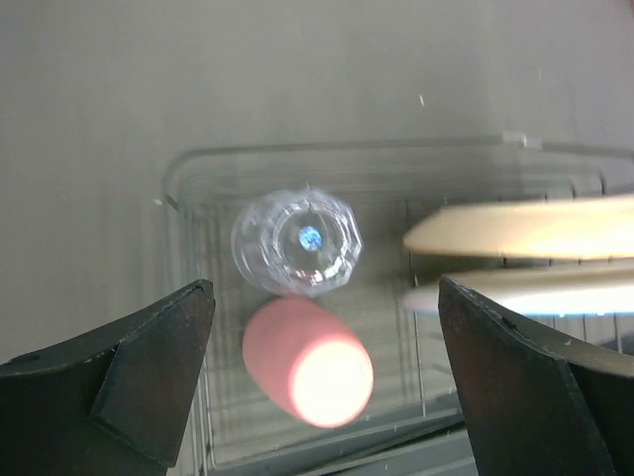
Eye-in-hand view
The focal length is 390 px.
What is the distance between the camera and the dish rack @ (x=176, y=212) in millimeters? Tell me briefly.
322mm, roughly.
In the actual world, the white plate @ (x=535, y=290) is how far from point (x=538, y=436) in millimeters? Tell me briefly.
Somewhere around 156mm.
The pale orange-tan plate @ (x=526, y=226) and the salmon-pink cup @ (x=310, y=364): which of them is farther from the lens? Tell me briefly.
The pale orange-tan plate is more distant.
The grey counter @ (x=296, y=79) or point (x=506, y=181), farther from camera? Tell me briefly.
Point (x=506, y=181) sits farther back.
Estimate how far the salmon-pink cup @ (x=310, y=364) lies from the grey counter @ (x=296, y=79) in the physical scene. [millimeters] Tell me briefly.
It comes to 270mm.
